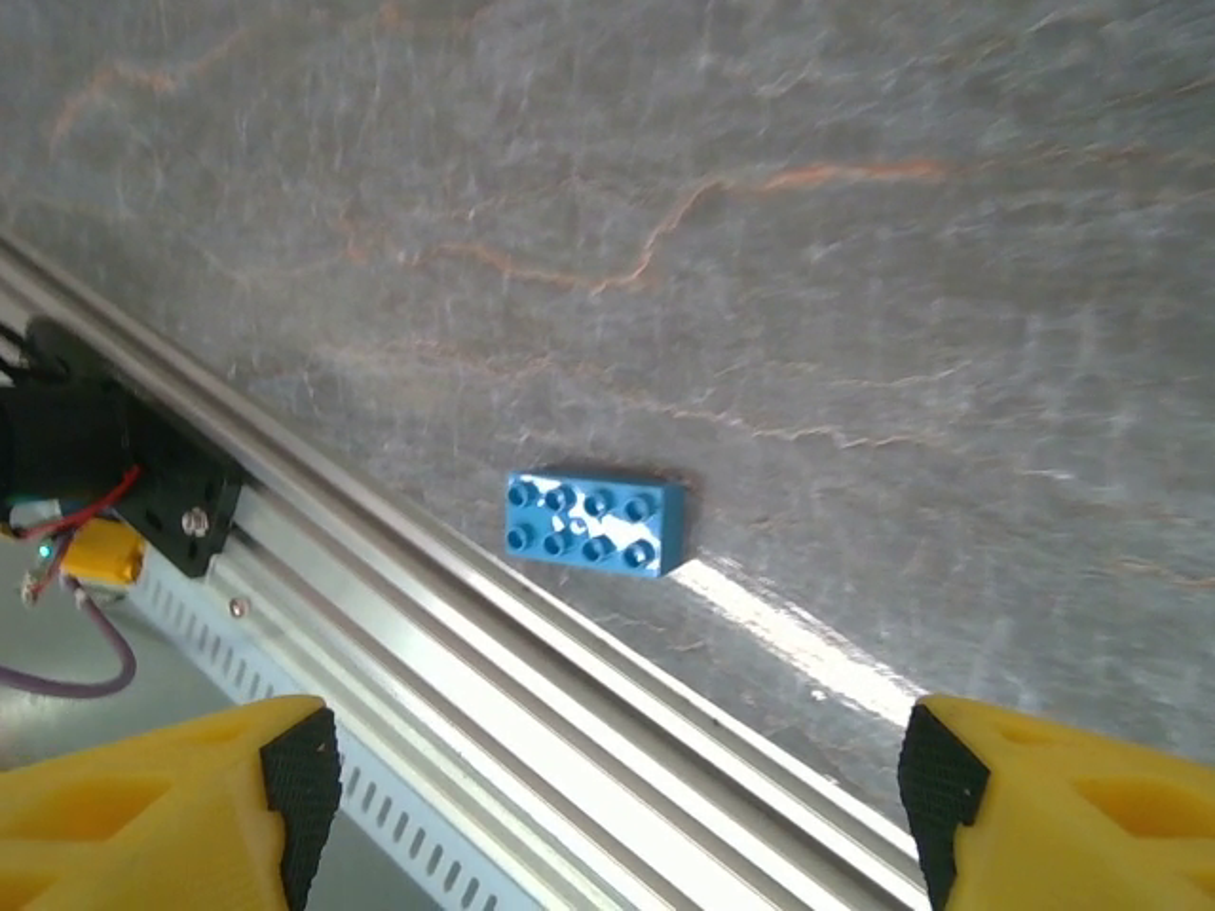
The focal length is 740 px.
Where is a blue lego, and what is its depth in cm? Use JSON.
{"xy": [604, 522], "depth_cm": 26.1}
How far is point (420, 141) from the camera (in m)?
0.311
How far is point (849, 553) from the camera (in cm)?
24.2
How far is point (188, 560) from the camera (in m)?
0.387
